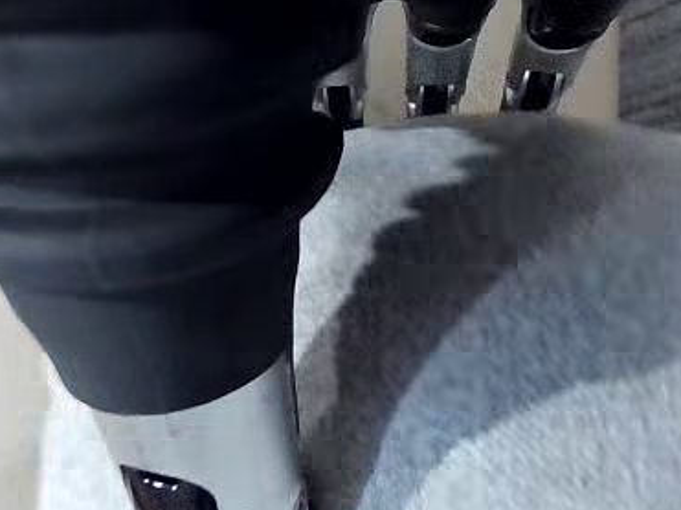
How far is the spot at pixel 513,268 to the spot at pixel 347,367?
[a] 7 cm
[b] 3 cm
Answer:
b
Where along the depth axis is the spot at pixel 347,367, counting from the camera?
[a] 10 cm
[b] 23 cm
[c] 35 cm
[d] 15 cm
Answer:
a
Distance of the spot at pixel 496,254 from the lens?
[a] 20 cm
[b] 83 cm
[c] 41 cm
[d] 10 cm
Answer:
d
